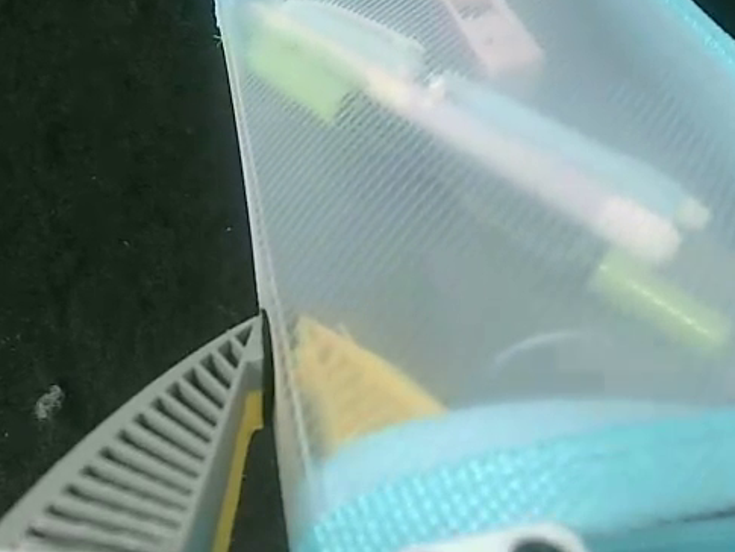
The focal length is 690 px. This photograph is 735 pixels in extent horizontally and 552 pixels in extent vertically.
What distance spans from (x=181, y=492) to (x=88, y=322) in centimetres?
23.6

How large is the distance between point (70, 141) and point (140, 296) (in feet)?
0.249

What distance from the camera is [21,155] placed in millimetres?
299

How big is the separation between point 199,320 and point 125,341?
3.3 centimetres

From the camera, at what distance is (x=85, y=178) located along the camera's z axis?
0.979 ft

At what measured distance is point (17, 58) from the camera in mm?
303

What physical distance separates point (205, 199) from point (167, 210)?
17mm

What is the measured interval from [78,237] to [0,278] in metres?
0.037

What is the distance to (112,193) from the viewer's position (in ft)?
0.978

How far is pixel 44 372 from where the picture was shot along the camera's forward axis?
293mm

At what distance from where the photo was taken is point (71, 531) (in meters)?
0.072

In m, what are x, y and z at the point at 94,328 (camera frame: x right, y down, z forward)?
(-0.117, 0.022, 0.294)

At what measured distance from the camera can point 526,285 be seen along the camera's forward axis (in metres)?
0.181

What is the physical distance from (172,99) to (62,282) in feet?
0.305

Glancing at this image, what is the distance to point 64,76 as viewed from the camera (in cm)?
30.2

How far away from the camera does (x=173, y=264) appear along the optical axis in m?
0.297

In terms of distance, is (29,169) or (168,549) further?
(29,169)

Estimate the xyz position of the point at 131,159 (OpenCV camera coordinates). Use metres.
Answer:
(-0.104, -0.051, 0.299)

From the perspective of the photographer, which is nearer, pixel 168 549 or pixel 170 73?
pixel 168 549

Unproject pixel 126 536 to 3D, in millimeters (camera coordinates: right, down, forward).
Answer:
(-25, 27, 73)
